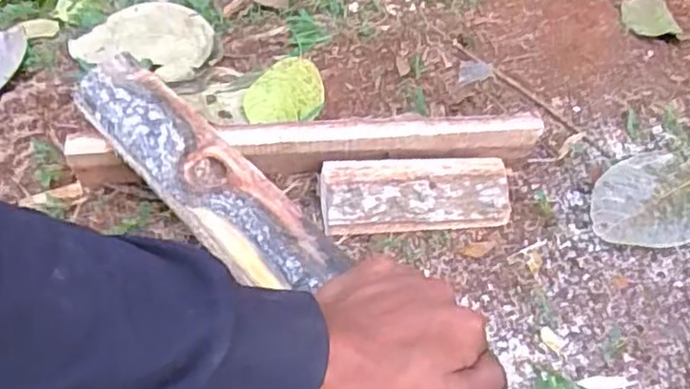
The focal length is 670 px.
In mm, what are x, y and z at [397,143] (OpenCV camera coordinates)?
(49, -47, 619)

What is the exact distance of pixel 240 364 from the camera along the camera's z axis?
12.33 inches

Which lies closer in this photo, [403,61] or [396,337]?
[396,337]

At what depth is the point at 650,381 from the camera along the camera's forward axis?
523 millimetres

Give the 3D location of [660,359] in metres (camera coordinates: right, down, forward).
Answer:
(0.253, 0.133, 0.536)

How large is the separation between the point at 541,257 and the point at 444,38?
0.319 metres

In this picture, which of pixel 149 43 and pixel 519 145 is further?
pixel 149 43

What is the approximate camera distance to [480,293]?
57.9 centimetres

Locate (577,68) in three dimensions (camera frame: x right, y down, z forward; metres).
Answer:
(0.267, -0.145, 0.770)

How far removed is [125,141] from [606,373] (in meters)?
0.418

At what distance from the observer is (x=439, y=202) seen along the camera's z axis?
603 millimetres

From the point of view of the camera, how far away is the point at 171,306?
0.294 metres

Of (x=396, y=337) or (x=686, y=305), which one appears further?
(x=686, y=305)

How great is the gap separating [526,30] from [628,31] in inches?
4.79

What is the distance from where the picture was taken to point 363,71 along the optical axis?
0.771m

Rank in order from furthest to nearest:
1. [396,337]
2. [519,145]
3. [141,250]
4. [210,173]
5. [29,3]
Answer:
[29,3]
[519,145]
[210,173]
[396,337]
[141,250]

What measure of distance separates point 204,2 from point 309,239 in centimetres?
51.6

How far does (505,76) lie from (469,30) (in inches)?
3.73

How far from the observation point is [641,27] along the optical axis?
819mm

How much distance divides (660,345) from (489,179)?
19.8cm

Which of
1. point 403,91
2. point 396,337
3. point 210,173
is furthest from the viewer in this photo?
point 403,91

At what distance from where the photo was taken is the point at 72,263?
29.0 centimetres

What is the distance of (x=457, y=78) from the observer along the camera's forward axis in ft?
2.494
